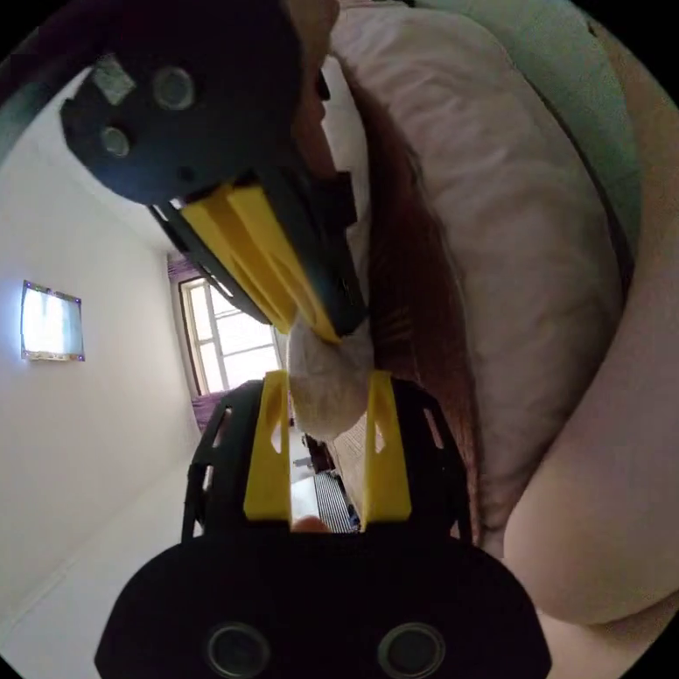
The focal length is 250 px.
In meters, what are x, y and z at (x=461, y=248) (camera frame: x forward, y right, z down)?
(0.200, 0.108, -0.082)

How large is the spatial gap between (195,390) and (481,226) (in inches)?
260.16

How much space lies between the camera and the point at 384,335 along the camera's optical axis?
329mm

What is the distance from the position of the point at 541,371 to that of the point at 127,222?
6.266 m

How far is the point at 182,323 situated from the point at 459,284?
22.009ft

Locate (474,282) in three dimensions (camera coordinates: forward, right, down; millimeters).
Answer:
(196, 117, -52)

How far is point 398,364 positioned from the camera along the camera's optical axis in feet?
1.017

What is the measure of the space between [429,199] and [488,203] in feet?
0.187

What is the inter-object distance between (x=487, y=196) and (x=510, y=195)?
0.021m

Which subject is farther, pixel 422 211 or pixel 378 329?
pixel 378 329

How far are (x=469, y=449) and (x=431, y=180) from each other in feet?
0.877

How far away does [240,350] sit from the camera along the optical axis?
5.889m

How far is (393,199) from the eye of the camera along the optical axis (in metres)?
0.250

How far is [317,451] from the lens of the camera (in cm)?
315.4

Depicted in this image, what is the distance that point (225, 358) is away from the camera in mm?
5837

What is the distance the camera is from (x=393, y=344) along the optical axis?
1.024 feet

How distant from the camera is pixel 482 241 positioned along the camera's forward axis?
188 mm

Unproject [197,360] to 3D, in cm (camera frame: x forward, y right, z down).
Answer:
(566.2, -362.5, 47.1)

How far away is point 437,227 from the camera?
21.1 centimetres
